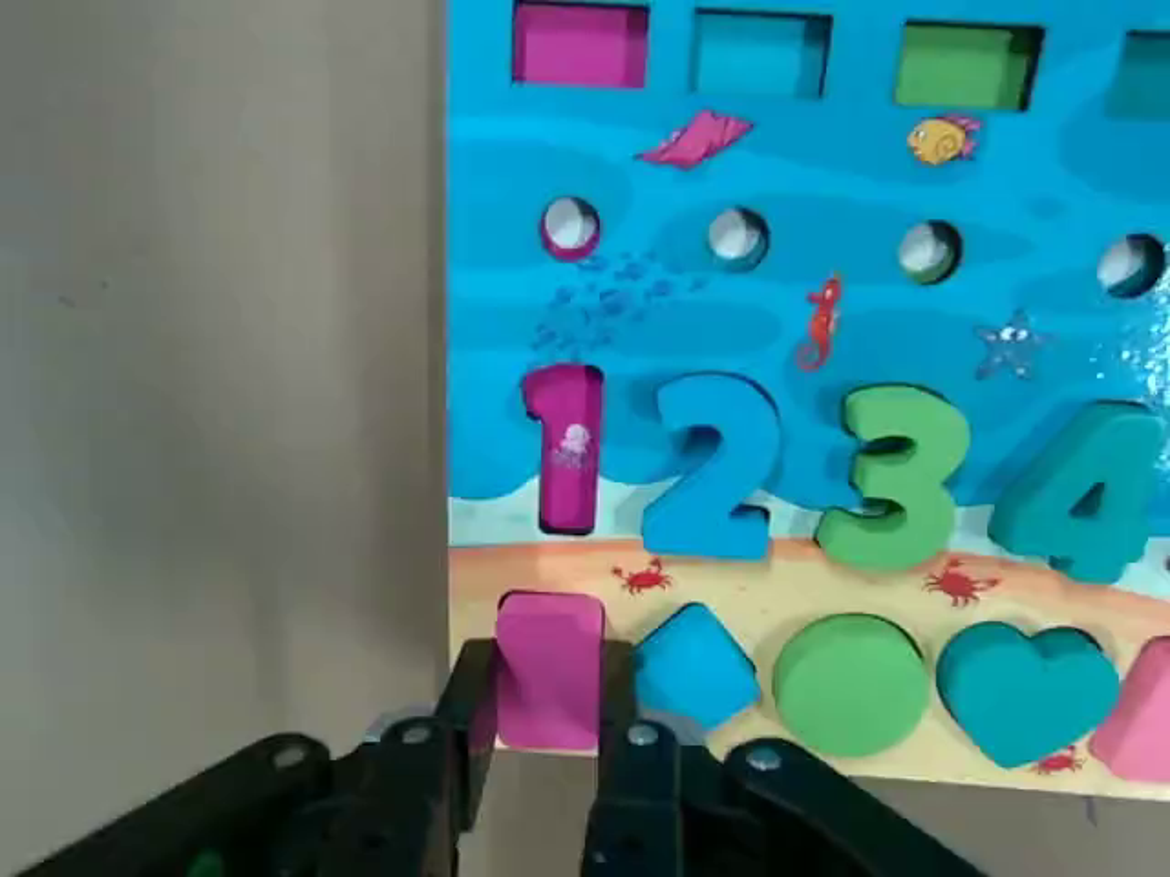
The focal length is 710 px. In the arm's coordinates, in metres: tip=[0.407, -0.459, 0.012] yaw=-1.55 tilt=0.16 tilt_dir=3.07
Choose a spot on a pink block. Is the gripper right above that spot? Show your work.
Pink block: pixel (549, 669)
Going straight down, the gripper lands at: (550, 678)
Gap right in the picture ≈ 0.001 m
Gap up in the picture ≈ 0.010 m
Picture right, in the arm's axes = (cos(yaw), sin(yaw)) = (cos(-1.55), sin(-1.55)) = (0.021, -1.000)
Picture up, in the arm's axes = (-sin(yaw), cos(yaw)) = (1.000, 0.021)
Move = gap right * picture right + gap up * picture up = 0.001 * (0.021, -1.000) + 0.010 * (1.000, 0.021) = (0.010, -0.001) m
New position = tip + move = (0.407, -0.459) + (0.010, -0.001) = (0.417, -0.460) m
Distance to move = sqrt(0.010^2 + (-0.001)^2) = 0.010 m
Lined up (within 0.02 m)? 0.010 < 0.02, so yes
